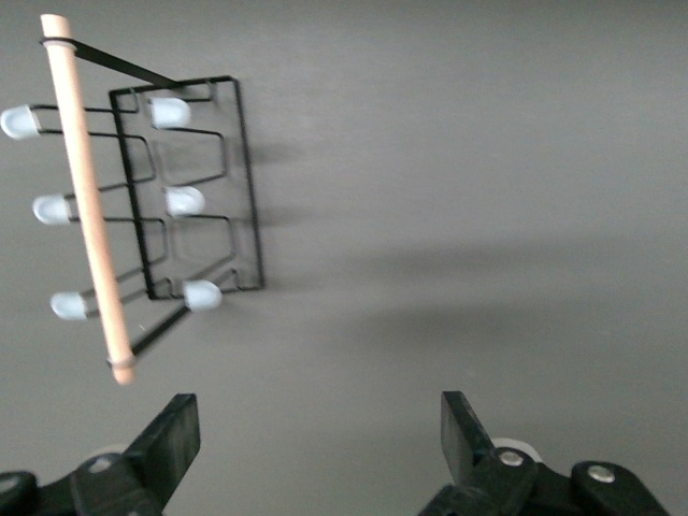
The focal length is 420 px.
To reach the wooden rod, how far do I go left or right, up or down, forward or back? Shift 17.1 cm left, 20.0 cm up and 11.1 cm forward.
